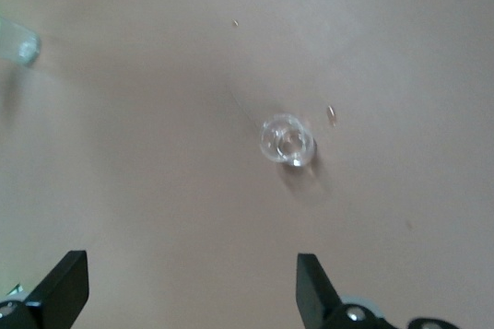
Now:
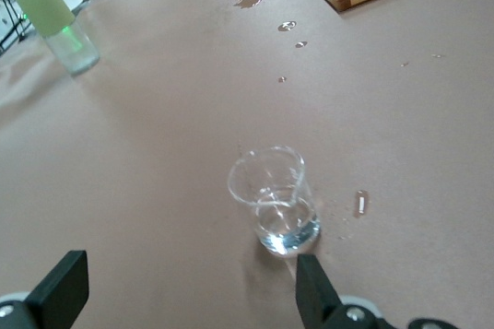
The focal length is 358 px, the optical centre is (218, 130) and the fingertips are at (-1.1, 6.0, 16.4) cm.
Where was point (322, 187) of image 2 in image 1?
[304, 112]
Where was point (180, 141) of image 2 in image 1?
[184, 105]
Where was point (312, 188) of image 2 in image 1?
[300, 116]
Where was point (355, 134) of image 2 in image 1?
[311, 63]
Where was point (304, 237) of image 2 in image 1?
[307, 149]
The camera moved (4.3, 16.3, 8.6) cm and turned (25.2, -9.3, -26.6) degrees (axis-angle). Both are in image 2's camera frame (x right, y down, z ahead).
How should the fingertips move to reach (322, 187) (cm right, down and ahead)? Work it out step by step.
In image 1: (304, 112)
Lens distortion: small
With the camera's turn undone = (304, 112) rotated by (-25.2, 9.3, 26.6) degrees = (339, 340)
Parallax in y = 340 - 187 = 153 px
Pixels from centre = 340 - 130 = 210 px
Depth = (focal length * move down - pixels from centre * move ahead) / parallax = (358 * 16.3 - 210 * 8.6) / 153 = (5835.4 - 1806) / 153 = 4029.4 / 153 = 26.3 cm
Right of the camera = (x - centre x) * depth / focal length = (322 - 218) * 26.3 / 358 = 7.6 cm
Down from the camera = (y - centre y) * depth / focal length = (187 - 130) * 26.3 / 358 = 4.2 cm
From the fingertips = (right, down, depth) - fingertips = (7.6, 4.2, 26.3) - (-1.1, 6.0, 16.4) = (8.7, -1.8, 9.9) cm
Between the fingers? no
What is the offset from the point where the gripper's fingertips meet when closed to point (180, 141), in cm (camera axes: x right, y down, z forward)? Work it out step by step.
In image 1: (184, 105)
Lens distortion: small
With the camera's turn undone = (184, 105) rotated by (-25.2, 9.3, 26.6) degrees = (218, 263)
Parallax in y = 263 - 141 = 122 px
Pixels from centre = 263 - 130 = 133 px
Depth = (focal length * move down - pixels from centre * move ahead) / parallax = (358 * 16.3 - 133 * 8.6) / 122 = (5835.4 - 1143.8) / 122 = 4691.6 / 122 = 38.5 cm
Right of the camera = (x - centre x) * depth / focal length = (180 - 218) * 38.5 / 358 = -4.1 cm
Down from the camera = (y - centre y) * depth / focal length = (141 - 130) * 38.5 / 358 = 1.2 cm
From the fingertips = (right, down, depth) - fingertips = (-4.1, 1.2, 38.5) - (-1.1, 6.0, 16.4) = (-3.0, -4.8, 22.1) cm
Between the fingers? no
